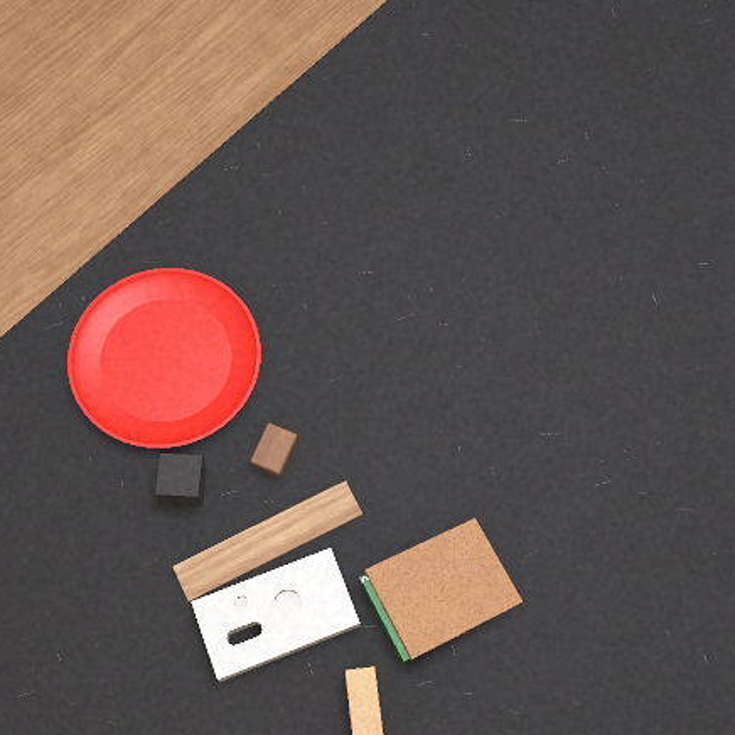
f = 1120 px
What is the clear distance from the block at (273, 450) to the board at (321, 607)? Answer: 0.076 meters
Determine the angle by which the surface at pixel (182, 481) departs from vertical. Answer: 90°
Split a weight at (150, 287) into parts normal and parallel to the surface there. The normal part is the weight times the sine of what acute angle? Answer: 71°
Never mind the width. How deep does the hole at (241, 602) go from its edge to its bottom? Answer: 0.008 meters
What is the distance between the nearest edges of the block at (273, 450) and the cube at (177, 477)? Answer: 0.038 meters
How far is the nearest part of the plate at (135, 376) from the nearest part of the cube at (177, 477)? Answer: 0.011 meters
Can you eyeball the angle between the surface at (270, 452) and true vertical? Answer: 90°
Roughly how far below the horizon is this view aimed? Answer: 69°
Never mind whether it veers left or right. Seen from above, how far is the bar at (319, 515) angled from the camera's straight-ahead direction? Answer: 59°
